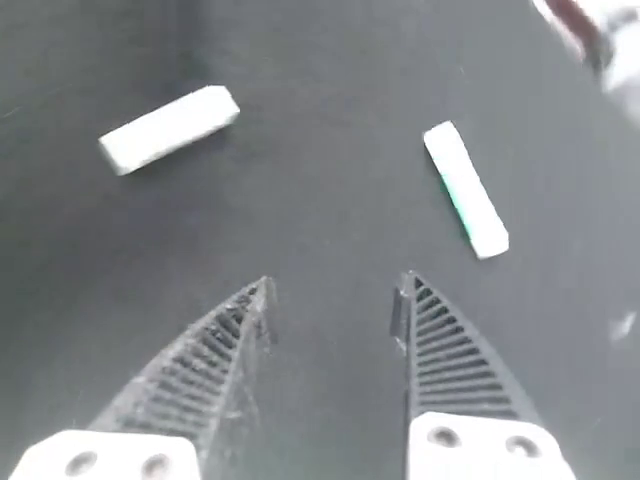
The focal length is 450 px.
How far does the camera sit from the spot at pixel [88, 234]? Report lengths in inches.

The spot at pixel [88, 234] is at a depth of 7.9in.

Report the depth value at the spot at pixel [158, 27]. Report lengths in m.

Measured from the camera, the spot at pixel [158, 27] is 0.235m away.

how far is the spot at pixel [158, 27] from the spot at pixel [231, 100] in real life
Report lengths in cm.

Straight-line distance, the spot at pixel [231, 100] to the spot at pixel [158, 27]: 5.8cm.

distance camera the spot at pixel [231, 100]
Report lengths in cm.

The spot at pixel [231, 100] appears at a camera distance of 22.5cm.

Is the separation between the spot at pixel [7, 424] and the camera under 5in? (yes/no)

No.

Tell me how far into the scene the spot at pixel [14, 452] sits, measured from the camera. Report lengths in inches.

The estimated depth of the spot at pixel [14, 452] from the camera is 6.9in.

